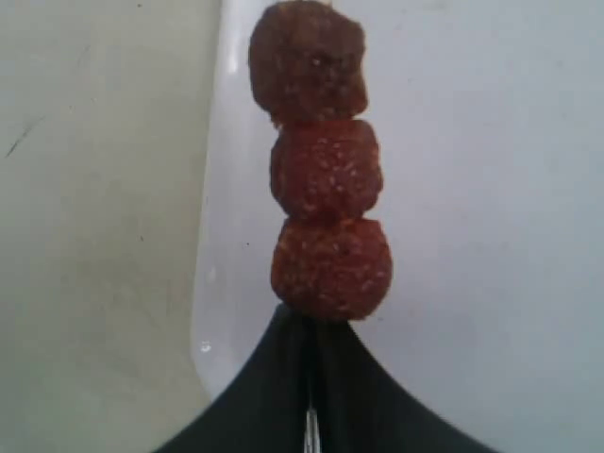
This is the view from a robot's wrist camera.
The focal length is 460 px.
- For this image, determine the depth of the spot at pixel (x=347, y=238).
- 9.5 centimetres
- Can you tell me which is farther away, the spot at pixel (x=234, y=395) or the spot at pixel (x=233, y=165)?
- the spot at pixel (x=233, y=165)
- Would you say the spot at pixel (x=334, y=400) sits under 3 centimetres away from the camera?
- no
